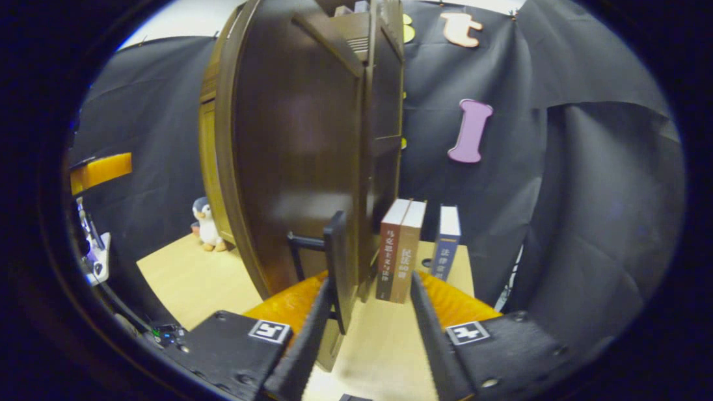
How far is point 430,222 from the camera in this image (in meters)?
0.888

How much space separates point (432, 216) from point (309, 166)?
31.09 inches

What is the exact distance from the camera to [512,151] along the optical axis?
67.1 centimetres

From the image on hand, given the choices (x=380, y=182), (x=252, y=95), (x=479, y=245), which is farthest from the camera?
(x=479, y=245)

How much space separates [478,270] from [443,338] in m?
1.039

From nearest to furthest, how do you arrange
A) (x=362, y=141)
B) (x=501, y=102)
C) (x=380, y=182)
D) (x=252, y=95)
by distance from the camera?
(x=252, y=95) → (x=362, y=141) → (x=380, y=182) → (x=501, y=102)

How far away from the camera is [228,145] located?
0.325 feet

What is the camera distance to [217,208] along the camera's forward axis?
584 millimetres

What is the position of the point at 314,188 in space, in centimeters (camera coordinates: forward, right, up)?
(21.1, -4.4, 1.3)

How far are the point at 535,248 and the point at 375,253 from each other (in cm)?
70.8

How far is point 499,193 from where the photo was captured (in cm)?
74.4

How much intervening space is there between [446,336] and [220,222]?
0.756 metres

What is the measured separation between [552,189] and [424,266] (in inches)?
24.12

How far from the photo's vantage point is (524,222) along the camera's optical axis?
0.721 m

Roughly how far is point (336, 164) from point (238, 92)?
17.4 cm

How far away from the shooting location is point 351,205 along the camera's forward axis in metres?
0.346

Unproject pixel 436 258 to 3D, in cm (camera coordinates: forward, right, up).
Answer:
(38.0, 15.8, -13.5)

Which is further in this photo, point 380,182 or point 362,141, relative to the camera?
point 380,182

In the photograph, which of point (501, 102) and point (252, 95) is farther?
point (501, 102)

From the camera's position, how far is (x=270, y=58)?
0.328ft

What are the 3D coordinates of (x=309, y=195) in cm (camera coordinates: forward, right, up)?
(20.2, -4.6, 0.6)

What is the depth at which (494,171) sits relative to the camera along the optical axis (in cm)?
72.7

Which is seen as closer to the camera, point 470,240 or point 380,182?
point 380,182
